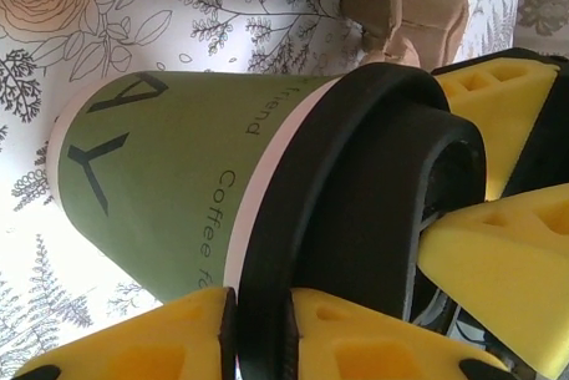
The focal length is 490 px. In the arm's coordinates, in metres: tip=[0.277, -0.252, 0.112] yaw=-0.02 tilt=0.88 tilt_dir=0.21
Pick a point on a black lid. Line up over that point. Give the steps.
Black lid: pixel (369, 196)
Spot straight below the gripper: (189, 275)
Gap right in the image ~ 0.016 m
Gap up in the image ~ 0.022 m
Image right, in the arm's axes = (cos(yaw), sin(yaw)) = (cos(-0.02), sin(-0.02)) = (1.000, -0.020)
Image up, in the arm's axes = (-sin(yaw), cos(yaw)) = (0.020, 1.000)
Move = gap right * image right + gap up * image up = 0.016 * (1.000, -0.020) + 0.022 * (0.020, 1.000) = (0.016, 0.022) m
Target = tip + move = (0.277, -0.252) + (0.016, 0.022) = (0.293, -0.230) m
Length of the move = sqrt(0.016**2 + 0.022**2) = 0.027 m
Already lined up (within 0.02 m)? 0.027 >= 0.02, so no
